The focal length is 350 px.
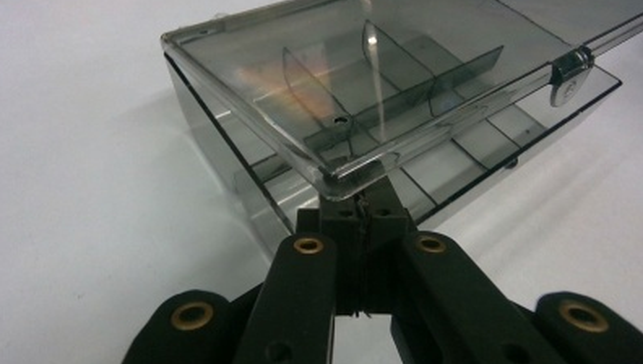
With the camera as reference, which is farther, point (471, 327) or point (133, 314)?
point (133, 314)

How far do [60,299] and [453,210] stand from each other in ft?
0.55

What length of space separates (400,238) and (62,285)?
132 millimetres

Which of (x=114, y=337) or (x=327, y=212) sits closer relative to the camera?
(x=327, y=212)

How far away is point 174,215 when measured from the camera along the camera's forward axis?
0.505 feet

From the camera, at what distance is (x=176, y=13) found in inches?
9.34

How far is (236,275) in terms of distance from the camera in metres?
0.14

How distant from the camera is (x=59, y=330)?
4.87 inches

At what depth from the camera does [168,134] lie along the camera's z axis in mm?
179

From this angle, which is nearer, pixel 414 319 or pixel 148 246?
pixel 414 319

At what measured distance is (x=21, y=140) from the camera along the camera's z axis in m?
0.17

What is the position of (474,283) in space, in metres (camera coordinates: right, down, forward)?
(0.027, 0.018, 0.063)

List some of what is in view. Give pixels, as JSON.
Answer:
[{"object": "box", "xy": [393, 86]}]

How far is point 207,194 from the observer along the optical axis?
0.16 m

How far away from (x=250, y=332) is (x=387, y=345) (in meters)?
0.10

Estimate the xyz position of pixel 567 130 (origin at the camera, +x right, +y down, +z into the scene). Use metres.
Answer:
(0.143, -0.030, 0.206)

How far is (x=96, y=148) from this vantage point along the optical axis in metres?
0.17

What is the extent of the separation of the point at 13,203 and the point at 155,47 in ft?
0.39
